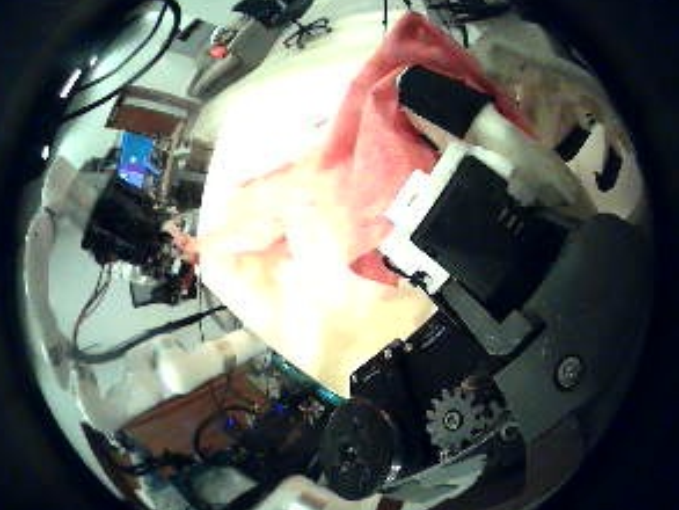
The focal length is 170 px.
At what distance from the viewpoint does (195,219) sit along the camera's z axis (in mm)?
1069

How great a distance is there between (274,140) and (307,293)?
0.388m

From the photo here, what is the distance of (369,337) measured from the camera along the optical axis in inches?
11.81

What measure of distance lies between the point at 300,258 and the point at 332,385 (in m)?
0.304

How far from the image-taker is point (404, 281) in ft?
0.890

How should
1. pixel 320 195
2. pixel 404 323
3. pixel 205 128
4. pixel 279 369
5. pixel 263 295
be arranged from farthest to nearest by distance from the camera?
pixel 205 128 > pixel 279 369 > pixel 263 295 > pixel 320 195 > pixel 404 323

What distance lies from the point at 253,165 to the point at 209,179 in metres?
0.306

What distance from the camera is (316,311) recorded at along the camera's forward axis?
13.73 inches

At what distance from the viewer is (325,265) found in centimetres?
33.3

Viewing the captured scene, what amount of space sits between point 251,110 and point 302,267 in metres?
0.557

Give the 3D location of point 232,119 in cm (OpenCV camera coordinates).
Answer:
(-39.6, -51.6, 47.9)

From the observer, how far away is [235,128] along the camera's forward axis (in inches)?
18.38

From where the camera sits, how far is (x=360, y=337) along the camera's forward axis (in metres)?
0.308

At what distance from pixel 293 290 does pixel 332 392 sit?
0.317 m

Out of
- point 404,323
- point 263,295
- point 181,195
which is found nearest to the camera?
point 404,323

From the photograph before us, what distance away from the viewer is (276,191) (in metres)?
0.362

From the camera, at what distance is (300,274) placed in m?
0.361

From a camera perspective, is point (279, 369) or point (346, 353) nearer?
point (346, 353)

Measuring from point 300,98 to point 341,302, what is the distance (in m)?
0.498

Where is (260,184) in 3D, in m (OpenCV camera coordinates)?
(-0.192, -0.175, 0.387)

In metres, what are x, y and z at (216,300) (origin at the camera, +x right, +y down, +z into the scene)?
(-1.565, 0.576, 1.882)

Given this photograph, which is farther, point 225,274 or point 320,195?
point 225,274

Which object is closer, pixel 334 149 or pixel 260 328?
pixel 334 149
